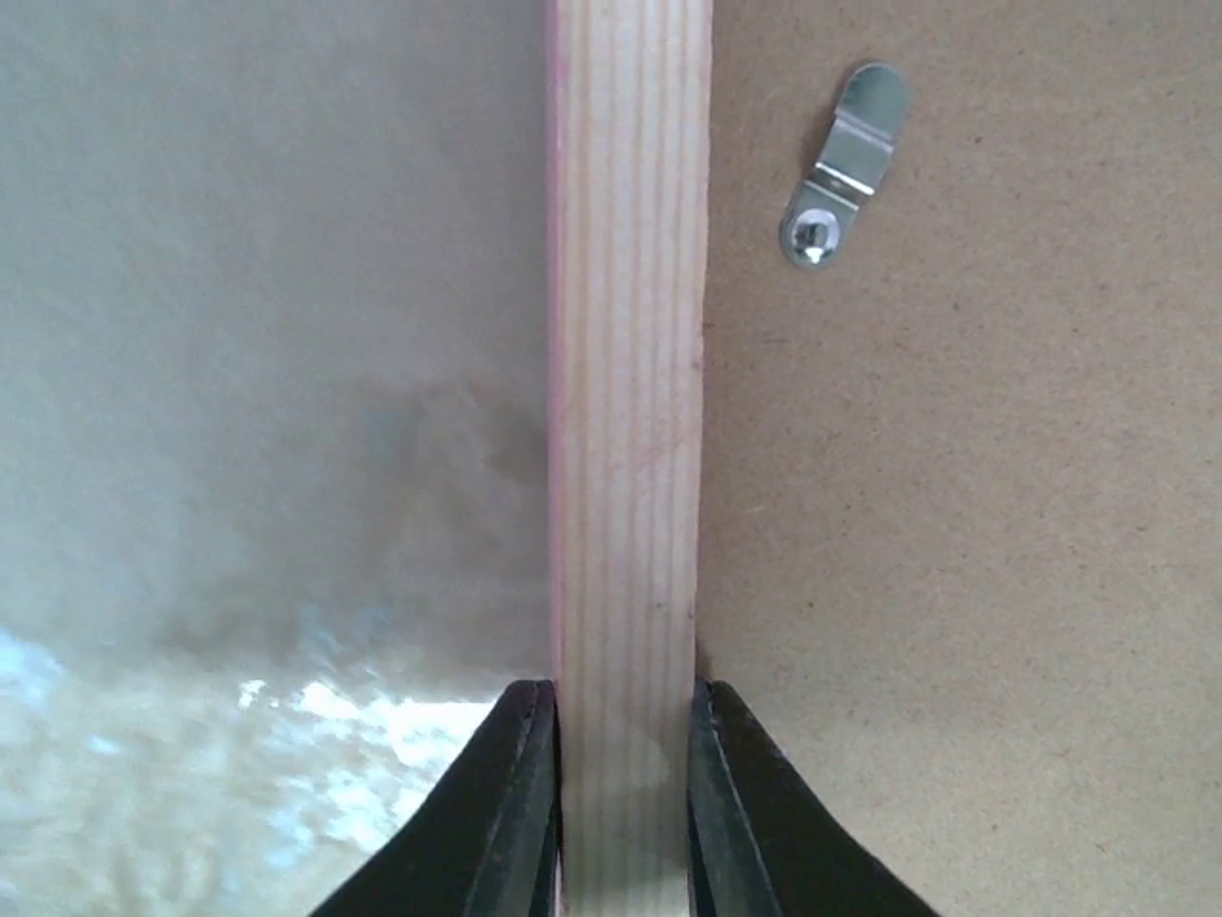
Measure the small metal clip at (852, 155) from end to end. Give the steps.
True size ≈ 2.9 cm
Edges: (800, 266), (893, 69)
Apparent size = √((893 - 800)² + (266 - 69)²) = 218 px
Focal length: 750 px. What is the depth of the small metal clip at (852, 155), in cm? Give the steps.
Distance = focal length × true size / apparent size = 750 × 2.9 / 218 = 10.0 cm
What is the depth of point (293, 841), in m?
0.116
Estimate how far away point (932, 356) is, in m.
0.108
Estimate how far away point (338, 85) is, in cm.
9.7
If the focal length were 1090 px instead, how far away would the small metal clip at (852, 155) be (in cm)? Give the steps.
Distance = focal length × true size / apparent size = 1090 × 2.9 / 218 = 14.5 cm
